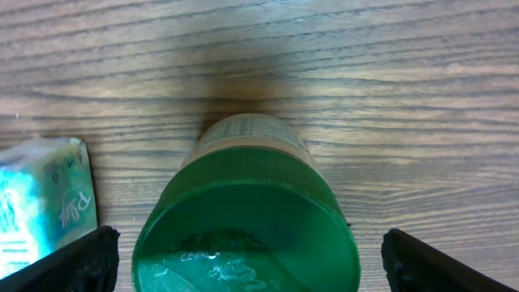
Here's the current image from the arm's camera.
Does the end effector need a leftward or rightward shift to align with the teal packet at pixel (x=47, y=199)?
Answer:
left
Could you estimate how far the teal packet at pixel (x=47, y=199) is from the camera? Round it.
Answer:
5 inches
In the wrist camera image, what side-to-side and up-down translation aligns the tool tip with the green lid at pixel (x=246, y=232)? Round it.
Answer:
left by 0 inches and up by 1 inch
